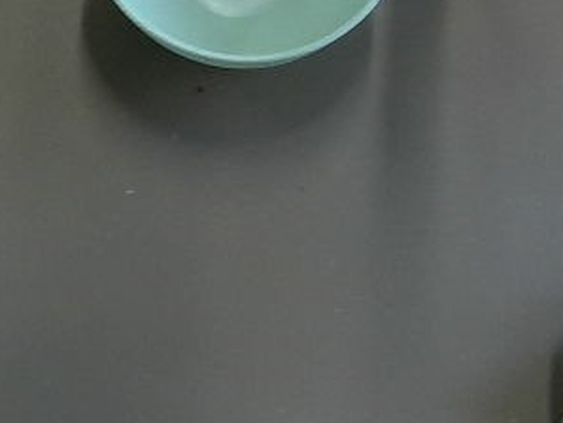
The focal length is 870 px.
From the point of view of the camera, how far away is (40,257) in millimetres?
384

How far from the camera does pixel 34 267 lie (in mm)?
383

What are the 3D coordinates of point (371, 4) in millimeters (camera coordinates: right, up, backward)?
(36, 84, -355)

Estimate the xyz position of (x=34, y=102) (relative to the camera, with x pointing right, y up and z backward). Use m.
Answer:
(-0.114, 0.050, -0.393)

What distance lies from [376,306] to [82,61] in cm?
17.5

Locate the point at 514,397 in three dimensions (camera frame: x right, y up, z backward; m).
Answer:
(0.099, -0.079, -0.394)

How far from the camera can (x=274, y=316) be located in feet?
1.279

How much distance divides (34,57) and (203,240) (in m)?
0.117

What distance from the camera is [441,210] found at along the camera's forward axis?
1.325 feet

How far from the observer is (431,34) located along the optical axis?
416 mm

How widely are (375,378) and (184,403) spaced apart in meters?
0.083

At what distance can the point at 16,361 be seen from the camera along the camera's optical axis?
376 mm

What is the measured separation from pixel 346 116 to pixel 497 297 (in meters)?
0.104

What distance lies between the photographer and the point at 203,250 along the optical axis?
0.391 metres

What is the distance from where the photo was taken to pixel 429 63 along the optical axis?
41.4 cm

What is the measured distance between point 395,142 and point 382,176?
0.017m

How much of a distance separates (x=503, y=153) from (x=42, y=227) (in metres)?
0.212

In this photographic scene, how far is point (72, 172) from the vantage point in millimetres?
390
